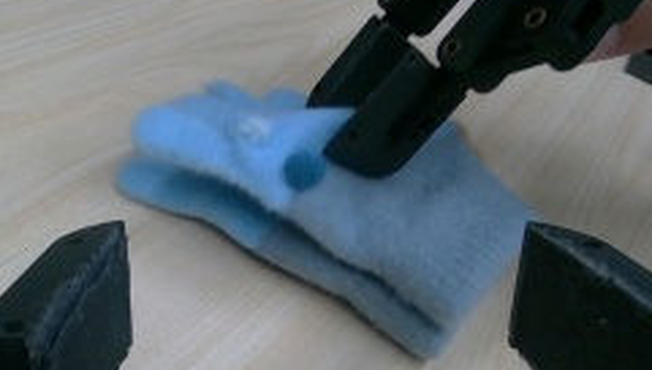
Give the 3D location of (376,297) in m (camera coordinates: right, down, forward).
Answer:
(0.015, 0.035, 0.180)

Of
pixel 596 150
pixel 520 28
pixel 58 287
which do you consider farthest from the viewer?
pixel 596 150

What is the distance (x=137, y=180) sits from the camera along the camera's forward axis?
0.195 metres

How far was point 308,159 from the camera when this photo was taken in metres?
0.175

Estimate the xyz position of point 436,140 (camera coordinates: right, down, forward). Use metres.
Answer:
(0.037, -0.015, 0.207)

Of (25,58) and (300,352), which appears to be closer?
(300,352)

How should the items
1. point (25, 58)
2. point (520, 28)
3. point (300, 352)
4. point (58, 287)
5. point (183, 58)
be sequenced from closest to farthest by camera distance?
point (58, 287)
point (520, 28)
point (300, 352)
point (25, 58)
point (183, 58)

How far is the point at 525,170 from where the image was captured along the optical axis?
287 mm

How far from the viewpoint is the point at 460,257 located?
181 millimetres

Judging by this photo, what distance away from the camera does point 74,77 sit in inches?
9.25

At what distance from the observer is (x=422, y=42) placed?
0.360 m

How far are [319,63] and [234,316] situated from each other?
0.166 metres

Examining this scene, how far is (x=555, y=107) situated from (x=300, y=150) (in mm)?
220

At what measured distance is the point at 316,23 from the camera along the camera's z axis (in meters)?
0.335

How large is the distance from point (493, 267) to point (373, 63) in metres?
0.073

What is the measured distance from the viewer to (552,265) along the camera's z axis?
92 mm

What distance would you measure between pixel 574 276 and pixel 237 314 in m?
0.111

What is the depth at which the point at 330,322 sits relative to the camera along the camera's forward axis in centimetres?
18.4

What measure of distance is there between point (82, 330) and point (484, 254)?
13.7 cm

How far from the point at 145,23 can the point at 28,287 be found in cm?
23.3

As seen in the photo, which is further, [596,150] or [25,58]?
[596,150]

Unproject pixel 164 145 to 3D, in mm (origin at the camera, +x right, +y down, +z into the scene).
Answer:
(-49, -12, 176)

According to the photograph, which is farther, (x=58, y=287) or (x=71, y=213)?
(x=71, y=213)
